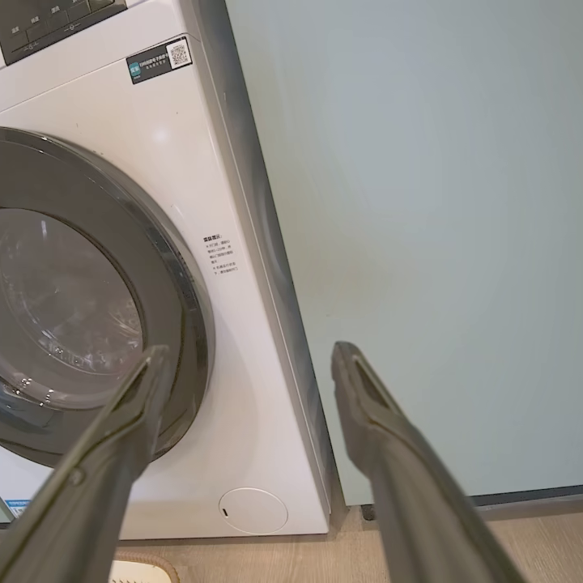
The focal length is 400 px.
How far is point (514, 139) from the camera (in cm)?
38.5
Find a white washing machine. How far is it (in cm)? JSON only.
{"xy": [27, 155], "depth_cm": 42.8}
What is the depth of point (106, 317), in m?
0.535
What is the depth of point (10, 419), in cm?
61.0
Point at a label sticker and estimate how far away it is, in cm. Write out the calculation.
Pixel: (163, 57)
Opposite edges: (129, 71), (188, 49)
Size in the image = sqrt((188 - 129)^2 + (71 - 49)^2) = 63 px
Physical size ≈ 6.6 cm
Depth = focal length * physical size / size in the image = 400 * 6.6 / 63 = 41.9 cm
